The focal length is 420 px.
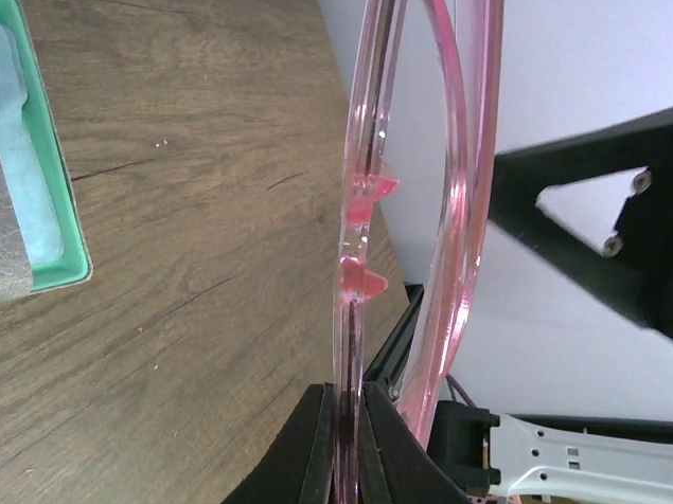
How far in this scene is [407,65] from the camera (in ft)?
1.879

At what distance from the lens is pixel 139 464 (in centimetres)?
25.8

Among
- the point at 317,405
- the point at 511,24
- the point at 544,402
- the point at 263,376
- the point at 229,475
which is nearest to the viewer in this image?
the point at 317,405

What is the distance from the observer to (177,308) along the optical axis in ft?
0.981

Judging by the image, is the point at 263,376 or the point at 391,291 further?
the point at 391,291

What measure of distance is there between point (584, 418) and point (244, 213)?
2.110 feet

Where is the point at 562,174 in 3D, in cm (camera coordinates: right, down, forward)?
(5.6, -1.9, 10.1)

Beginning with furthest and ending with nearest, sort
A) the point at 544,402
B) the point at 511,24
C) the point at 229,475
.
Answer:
the point at 544,402
the point at 511,24
the point at 229,475

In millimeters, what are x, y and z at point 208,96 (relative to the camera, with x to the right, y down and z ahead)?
(-110, -133, 356)

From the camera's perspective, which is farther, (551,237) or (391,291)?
(391,291)

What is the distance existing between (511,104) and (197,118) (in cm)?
40.4

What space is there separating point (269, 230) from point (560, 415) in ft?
1.956

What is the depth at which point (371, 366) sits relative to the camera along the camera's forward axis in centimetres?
52.5

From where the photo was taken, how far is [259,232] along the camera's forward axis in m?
0.384

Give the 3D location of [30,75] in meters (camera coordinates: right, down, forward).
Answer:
(-0.167, -0.096, 0.227)

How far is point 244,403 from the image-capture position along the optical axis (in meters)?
0.338

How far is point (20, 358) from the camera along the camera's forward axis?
215mm

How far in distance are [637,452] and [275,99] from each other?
46.6 centimetres

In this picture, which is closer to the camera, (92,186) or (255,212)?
(92,186)

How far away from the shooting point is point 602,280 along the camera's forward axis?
11.6 centimetres

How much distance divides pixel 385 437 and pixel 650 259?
0.101 m

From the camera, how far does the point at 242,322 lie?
351 millimetres

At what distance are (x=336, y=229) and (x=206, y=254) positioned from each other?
0.205m
